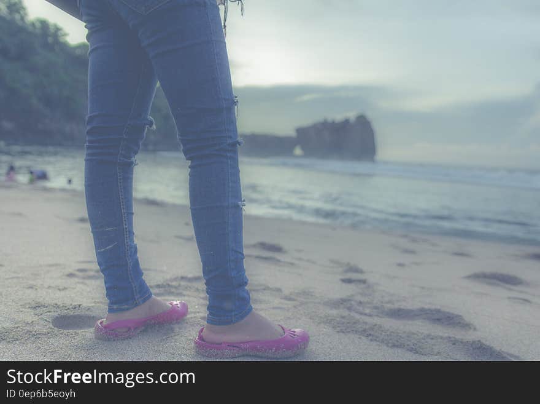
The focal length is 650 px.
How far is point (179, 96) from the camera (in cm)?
125.3
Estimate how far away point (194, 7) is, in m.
1.214
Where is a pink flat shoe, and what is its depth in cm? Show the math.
Location: (257, 347)
Opposite edges: (196, 350), (308, 342)
Size in the image = sqrt((308 - 196)^2 + (350 - 342)^2) = 112 px
True size: about 23.0 cm
Depth = focal length * true size / size in the image = 650 * 23.0 / 112 = 133.5 cm
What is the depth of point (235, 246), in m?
1.276
